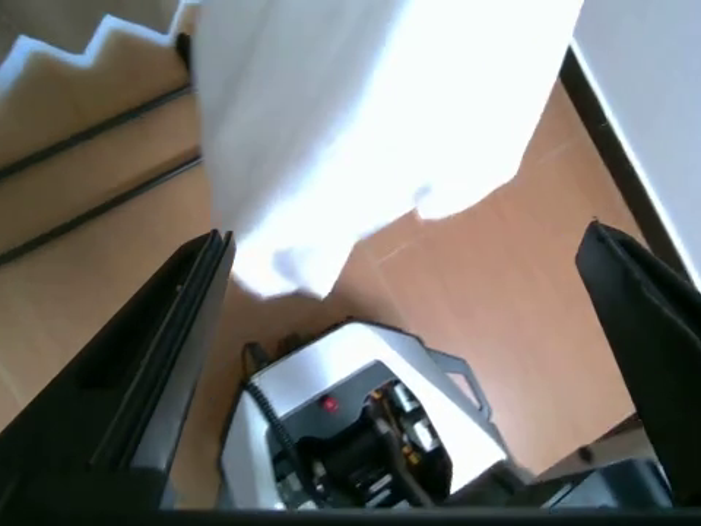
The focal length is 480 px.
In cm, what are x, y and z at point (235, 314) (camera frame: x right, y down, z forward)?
(-27.8, 12.4, 117.2)

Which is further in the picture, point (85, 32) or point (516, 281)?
point (516, 281)

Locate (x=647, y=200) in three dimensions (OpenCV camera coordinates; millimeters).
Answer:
(892, -188, 1408)

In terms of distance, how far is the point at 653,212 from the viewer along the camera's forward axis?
1.409 m

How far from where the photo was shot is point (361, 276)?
1260mm

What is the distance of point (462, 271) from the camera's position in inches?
52.52

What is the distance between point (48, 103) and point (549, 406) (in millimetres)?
1490

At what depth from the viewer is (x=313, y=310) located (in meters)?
1.220

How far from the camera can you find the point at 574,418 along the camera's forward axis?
53.78 inches

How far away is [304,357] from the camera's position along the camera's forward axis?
94.5 centimetres

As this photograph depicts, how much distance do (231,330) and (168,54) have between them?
68.7cm

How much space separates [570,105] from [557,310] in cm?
64.6

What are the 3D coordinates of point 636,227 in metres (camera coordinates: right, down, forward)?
(0.904, -0.114, 1.486)

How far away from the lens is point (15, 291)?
3.459 feet

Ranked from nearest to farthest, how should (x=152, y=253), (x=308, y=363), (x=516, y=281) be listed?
(x=308, y=363), (x=152, y=253), (x=516, y=281)

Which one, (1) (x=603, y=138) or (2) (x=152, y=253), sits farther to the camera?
(1) (x=603, y=138)

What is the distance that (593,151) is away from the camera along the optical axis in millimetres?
1490

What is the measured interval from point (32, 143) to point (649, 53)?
4.936 ft

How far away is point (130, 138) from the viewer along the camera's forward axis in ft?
3.756

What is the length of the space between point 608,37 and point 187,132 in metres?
1.138

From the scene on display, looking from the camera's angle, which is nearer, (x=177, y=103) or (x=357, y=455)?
(x=357, y=455)

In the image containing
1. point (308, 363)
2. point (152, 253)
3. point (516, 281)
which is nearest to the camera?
point (308, 363)

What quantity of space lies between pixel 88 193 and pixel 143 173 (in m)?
0.127
